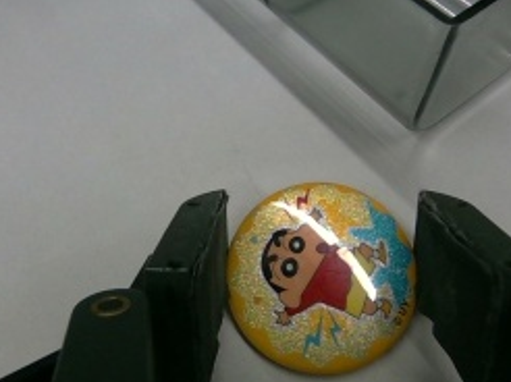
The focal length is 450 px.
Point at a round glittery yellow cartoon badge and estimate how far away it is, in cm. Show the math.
Position in the image: (320, 262)
Edges: (321, 183), (321, 372)
Size in the image = 372 - 183 = 189 px
True size ≈ 3.8 cm
Depth = focal length · true size / size in the image = 450 · 3.8 / 189 = 9.0 cm
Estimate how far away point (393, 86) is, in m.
0.111
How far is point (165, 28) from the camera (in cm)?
15.0
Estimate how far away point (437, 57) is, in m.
0.092
